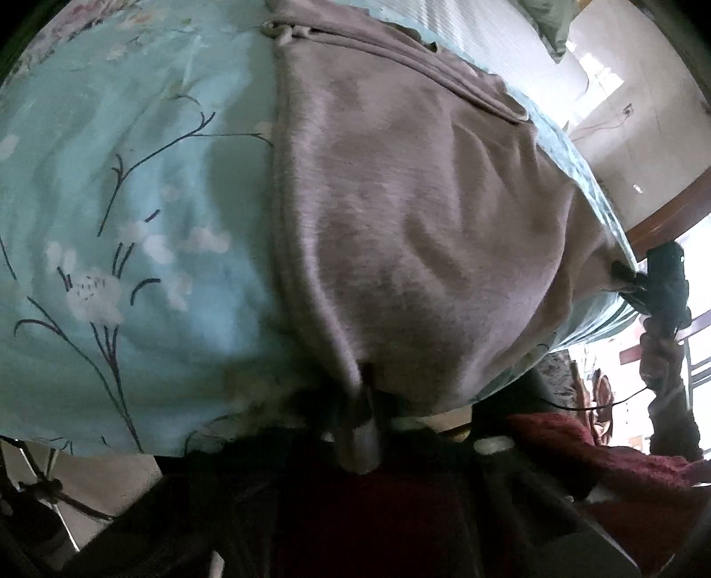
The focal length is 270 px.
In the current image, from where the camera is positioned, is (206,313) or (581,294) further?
(581,294)

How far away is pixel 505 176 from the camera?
0.221 m

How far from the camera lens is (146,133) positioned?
93mm

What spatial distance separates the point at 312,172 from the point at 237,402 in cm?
10.3

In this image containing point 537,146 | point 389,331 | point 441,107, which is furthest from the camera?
point 537,146

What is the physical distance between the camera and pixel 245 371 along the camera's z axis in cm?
9.3

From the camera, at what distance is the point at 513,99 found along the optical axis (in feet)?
1.115

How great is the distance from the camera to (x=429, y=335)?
0.355 feet

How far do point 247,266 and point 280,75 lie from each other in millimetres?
162

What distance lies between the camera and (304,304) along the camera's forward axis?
0.100 metres

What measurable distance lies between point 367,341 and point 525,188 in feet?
0.813

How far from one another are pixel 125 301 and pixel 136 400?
0.120 ft

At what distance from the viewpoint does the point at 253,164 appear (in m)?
0.111

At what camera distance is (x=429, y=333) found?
10.8 cm

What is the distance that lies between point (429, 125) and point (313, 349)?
0.185 metres

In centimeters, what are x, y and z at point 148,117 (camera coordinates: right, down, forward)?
(-11.4, -10.2, 9.7)

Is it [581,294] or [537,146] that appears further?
[537,146]

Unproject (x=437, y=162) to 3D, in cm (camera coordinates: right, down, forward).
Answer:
(5.7, -8.8, 15.9)

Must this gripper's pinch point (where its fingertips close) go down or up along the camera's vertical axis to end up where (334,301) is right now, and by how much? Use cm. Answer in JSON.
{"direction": "up", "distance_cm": 3.3}

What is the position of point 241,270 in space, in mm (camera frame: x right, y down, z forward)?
(-41, -10, 97)

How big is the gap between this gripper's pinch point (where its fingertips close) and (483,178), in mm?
174

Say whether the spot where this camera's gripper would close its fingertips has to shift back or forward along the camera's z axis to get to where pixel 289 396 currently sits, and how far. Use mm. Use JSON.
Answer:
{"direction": "back", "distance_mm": 31}

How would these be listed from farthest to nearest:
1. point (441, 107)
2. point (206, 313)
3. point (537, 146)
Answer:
point (537, 146) → point (441, 107) → point (206, 313)

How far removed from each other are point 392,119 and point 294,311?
0.484ft

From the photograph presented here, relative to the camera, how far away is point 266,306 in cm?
9.9

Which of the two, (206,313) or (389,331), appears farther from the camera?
(389,331)

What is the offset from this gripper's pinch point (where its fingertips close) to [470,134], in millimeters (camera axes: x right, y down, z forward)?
(112, -187, 75)
